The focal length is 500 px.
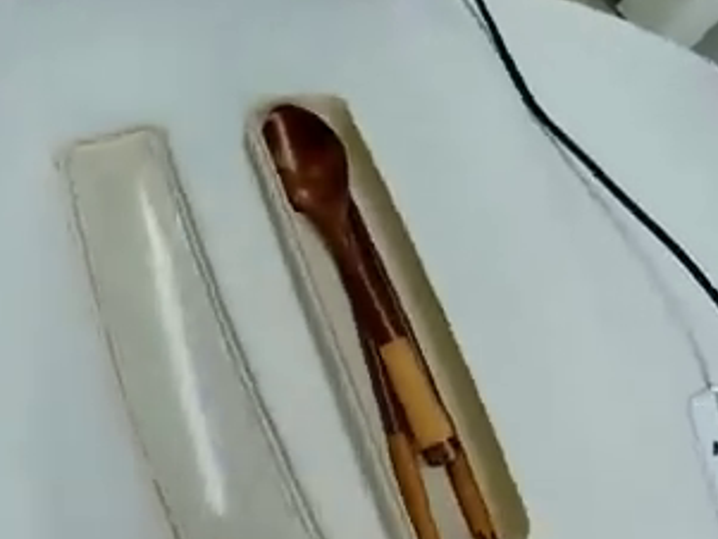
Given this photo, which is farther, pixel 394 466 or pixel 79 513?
pixel 394 466

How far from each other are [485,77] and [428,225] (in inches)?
6.54

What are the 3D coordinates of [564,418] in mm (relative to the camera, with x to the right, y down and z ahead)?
(105, 72, 233)

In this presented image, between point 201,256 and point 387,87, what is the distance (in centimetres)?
17.3

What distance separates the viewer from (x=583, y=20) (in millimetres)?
508

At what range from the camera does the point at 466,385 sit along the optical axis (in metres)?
0.201

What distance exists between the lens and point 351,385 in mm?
204

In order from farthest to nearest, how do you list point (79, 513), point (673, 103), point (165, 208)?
1. point (673, 103)
2. point (165, 208)
3. point (79, 513)

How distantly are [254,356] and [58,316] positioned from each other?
0.285ft

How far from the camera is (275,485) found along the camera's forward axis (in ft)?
0.585

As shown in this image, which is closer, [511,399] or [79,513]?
[79,513]

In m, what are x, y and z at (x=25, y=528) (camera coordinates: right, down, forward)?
(-0.125, 0.093, 0.140)

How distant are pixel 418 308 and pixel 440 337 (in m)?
0.016

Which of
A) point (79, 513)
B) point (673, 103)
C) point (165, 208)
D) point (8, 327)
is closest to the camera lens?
point (79, 513)

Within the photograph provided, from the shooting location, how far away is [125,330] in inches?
7.53

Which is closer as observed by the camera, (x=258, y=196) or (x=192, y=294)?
(x=192, y=294)

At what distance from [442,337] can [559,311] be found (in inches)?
3.72

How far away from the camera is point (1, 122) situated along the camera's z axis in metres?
0.224

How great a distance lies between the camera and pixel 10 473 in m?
0.149

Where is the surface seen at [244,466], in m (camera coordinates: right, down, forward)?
(-0.043, 0.075, 0.179)

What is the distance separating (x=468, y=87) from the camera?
0.342 meters

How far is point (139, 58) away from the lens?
0.272 metres
